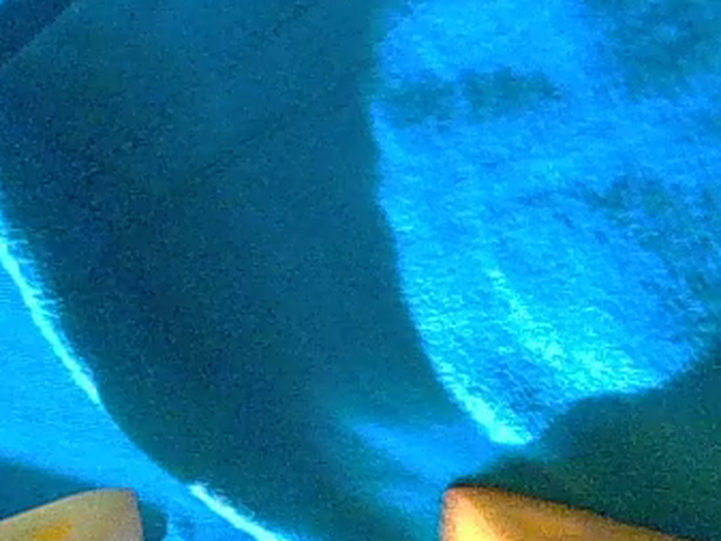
[request] how to center the jaws on the cloth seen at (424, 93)? left or right, up or down, how much
(in meters) Just the number. Use signs: + is right and up.
[reply] 0.010, 0.051
[request] distance camera the cloth
(in meters) Just the number.
[reply] 0.069
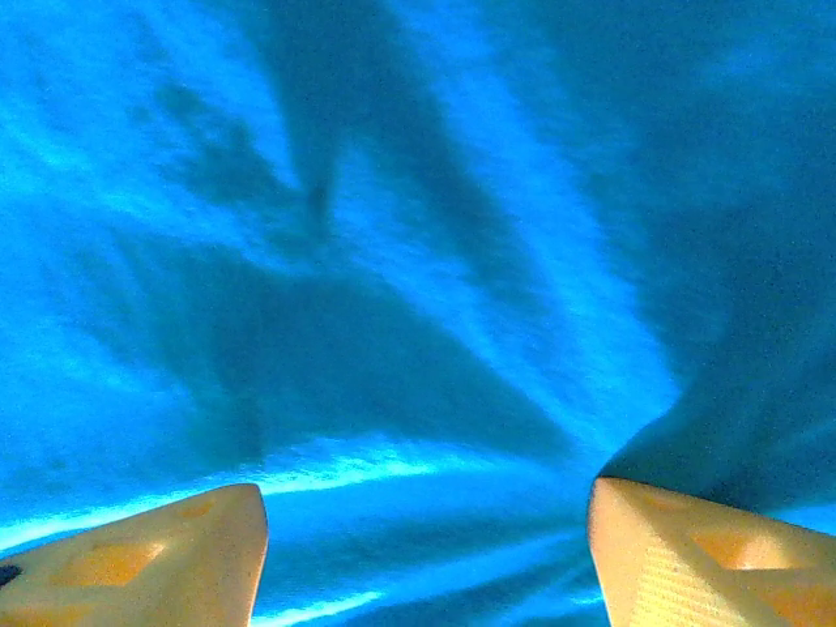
[request] how to center the jaws on the fabric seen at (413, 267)? left or right, up or down, how much
(in meters) Just the number. Use signs: + is right and up.
[reply] -0.002, 0.043
[request] distance camera the fabric
(in meters) Just the number.
[reply] 0.084
